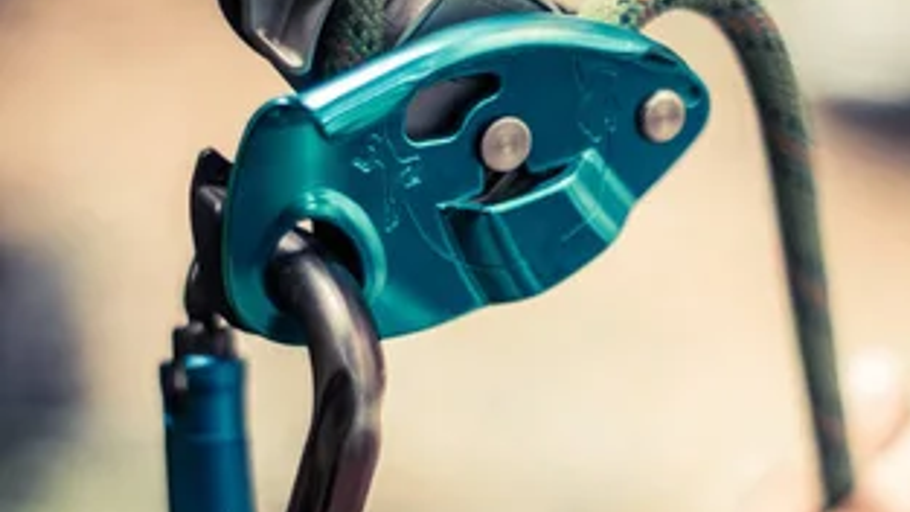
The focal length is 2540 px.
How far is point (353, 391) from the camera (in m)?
0.424
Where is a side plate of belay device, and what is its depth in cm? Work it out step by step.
Location: (457, 167)
Edge pixels: (225, 242), (702, 85)
Size in pixels = √((702 − 225)² + (242 − 85)²) = 502 px
Real size ≈ 8.8 cm
Depth = focal length × real size / size in pixels = 2540 × 8.8 / 502 = 44.5 cm
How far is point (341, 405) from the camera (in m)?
0.425
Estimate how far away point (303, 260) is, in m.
0.430
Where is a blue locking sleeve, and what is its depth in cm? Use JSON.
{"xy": [210, 484], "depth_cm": 48.2}
